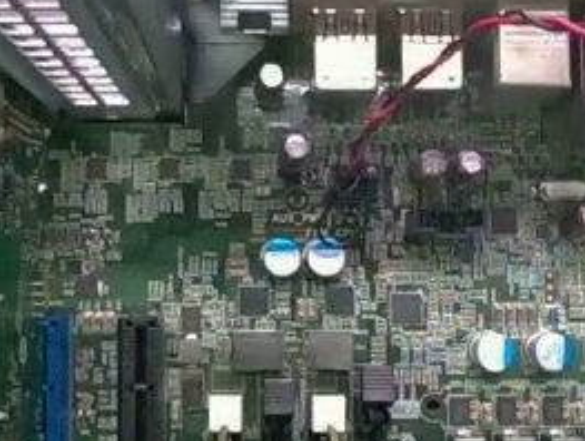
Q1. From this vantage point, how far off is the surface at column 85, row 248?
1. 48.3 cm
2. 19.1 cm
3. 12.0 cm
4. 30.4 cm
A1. 2. 19.1 cm

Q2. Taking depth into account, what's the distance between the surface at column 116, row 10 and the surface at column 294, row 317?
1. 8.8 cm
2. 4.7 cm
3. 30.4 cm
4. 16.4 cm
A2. 1. 8.8 cm

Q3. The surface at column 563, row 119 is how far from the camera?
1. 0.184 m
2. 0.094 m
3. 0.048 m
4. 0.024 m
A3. 1. 0.184 m

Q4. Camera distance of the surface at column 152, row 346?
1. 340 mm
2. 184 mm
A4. 2. 184 mm

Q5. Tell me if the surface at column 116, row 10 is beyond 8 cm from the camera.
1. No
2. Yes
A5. 2. Yes

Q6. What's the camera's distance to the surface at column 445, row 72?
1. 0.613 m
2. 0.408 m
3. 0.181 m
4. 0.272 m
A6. 3. 0.181 m

